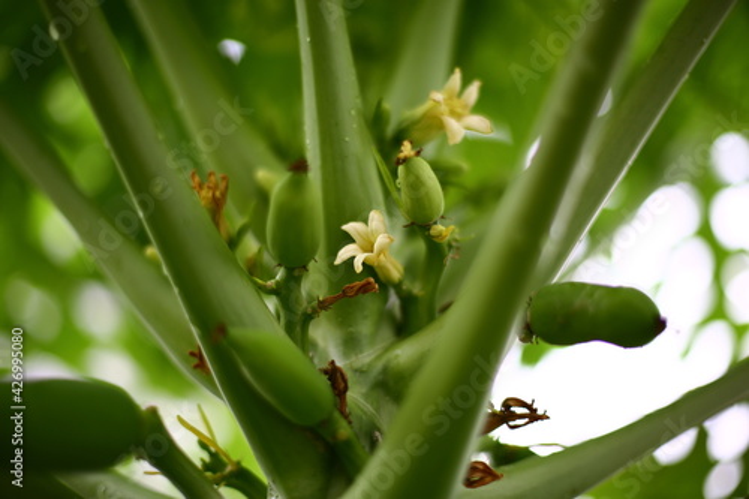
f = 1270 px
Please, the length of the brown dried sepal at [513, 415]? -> 28 mm
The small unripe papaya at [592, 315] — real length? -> 57 mm
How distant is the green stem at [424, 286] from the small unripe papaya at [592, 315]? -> 103 mm
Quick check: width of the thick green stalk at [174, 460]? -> 13 mm
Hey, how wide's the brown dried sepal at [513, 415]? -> 15 mm
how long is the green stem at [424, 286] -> 45 mm
